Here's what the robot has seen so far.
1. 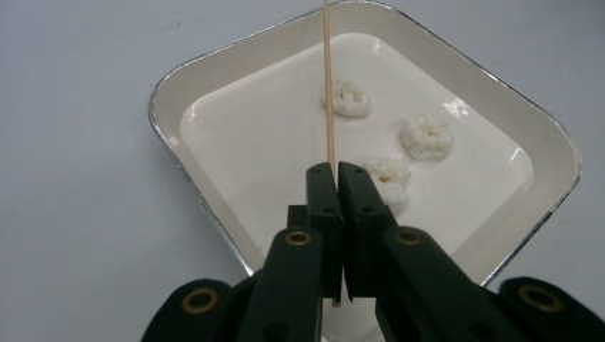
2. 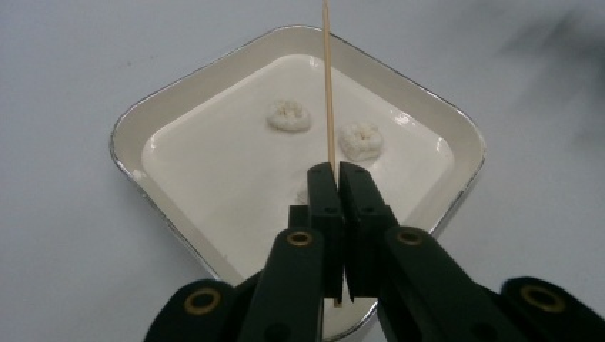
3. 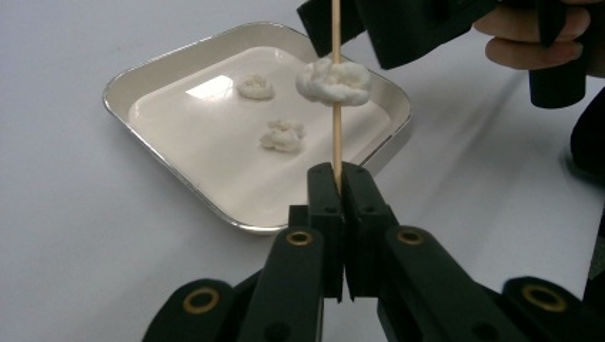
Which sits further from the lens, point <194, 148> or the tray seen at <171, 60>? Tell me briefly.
The tray seen at <171, 60>, I'd say.
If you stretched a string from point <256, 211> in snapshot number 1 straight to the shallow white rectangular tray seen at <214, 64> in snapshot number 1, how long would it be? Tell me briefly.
About 7.8 centimetres apart.
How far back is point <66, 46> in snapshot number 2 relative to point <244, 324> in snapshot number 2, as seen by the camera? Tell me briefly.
Approximately 16.2 centimetres.
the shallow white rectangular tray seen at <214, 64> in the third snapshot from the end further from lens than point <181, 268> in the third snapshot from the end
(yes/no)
Yes
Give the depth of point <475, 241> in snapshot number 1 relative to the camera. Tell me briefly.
Point <475, 241> in snapshot number 1 sits about 12.8 centimetres away.
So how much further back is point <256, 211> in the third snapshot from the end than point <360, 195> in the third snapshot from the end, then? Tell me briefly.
by 4.7 centimetres
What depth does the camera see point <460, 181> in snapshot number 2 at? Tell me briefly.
About 15.7 centimetres.
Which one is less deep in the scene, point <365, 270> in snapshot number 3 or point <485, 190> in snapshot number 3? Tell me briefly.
Looks like point <365, 270> in snapshot number 3.
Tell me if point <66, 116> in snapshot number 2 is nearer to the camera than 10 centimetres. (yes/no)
No
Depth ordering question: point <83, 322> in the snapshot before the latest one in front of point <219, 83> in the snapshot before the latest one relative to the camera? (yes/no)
Yes
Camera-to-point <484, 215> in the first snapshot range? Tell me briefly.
It's about 13.4 centimetres away.
